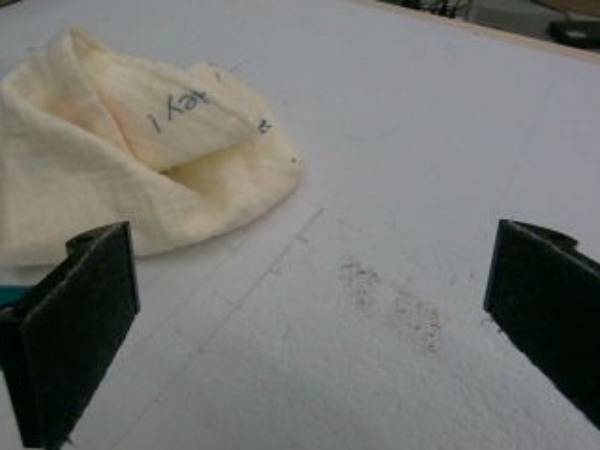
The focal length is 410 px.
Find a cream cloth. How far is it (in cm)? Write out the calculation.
Location: (122, 137)
Edges: (118, 54), (137, 254)
Apparent span = sqrt((137 - 118)^2 + (254 - 54)^2) = 201 px
Real span ≈ 9.1 cm
Distance from the camera = focal length * real span / apparent span = 410 * 9.1 / 201 = 18.6 cm
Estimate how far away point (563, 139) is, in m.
0.251
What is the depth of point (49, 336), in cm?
6.4
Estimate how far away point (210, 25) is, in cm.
36.7
